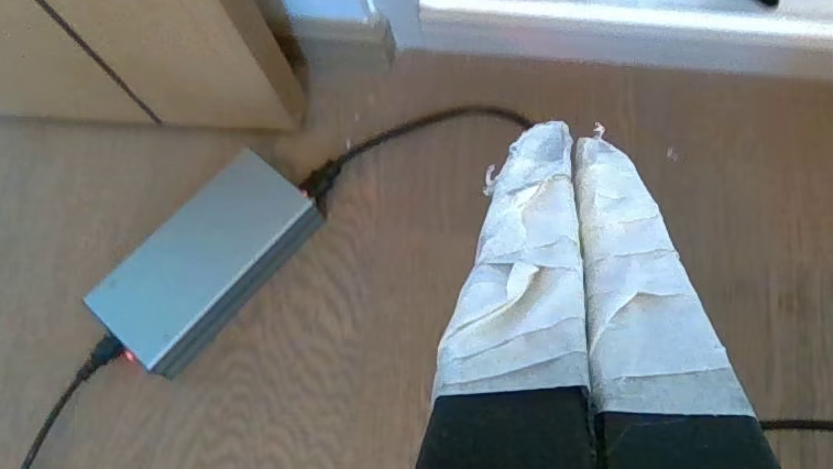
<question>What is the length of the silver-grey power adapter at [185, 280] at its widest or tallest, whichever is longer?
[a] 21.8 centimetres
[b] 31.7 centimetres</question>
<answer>a</answer>
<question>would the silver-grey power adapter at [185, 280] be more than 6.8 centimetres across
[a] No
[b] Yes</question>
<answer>b</answer>
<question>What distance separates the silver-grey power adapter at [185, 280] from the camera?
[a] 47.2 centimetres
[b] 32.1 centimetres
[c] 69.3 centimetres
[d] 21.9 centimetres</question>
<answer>c</answer>
